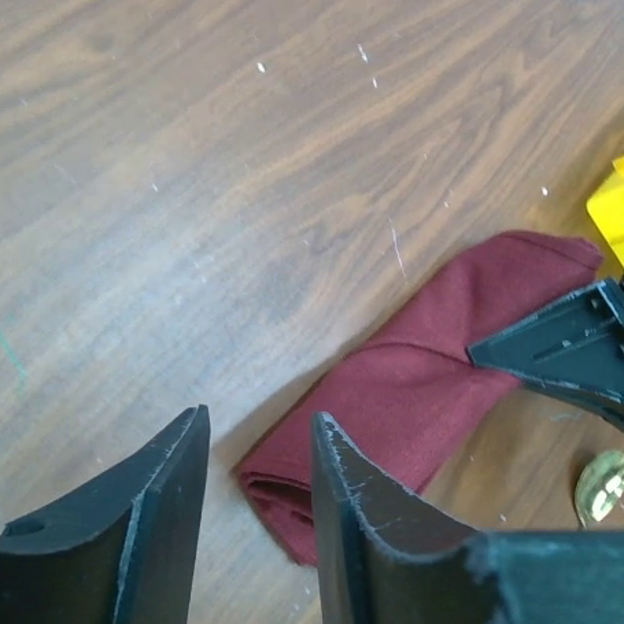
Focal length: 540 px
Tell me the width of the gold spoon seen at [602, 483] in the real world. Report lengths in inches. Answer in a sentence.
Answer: To grasp the gold spoon seen at [602, 483], the gripper must open about 1.3 in.
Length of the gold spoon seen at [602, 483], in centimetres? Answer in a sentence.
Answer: A ruler laid along the gold spoon seen at [602, 483] would read about 5.7 cm.
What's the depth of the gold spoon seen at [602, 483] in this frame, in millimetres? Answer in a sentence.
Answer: The gold spoon seen at [602, 483] lies at roughly 377 mm from the camera.
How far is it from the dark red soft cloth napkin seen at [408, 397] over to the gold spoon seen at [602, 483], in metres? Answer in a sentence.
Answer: The vector from the dark red soft cloth napkin seen at [408, 397] to the gold spoon seen at [602, 483] has a length of 0.185 m.
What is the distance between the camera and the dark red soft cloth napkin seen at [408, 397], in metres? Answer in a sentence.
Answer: In this image, the depth of the dark red soft cloth napkin seen at [408, 397] is roughly 0.306 m.
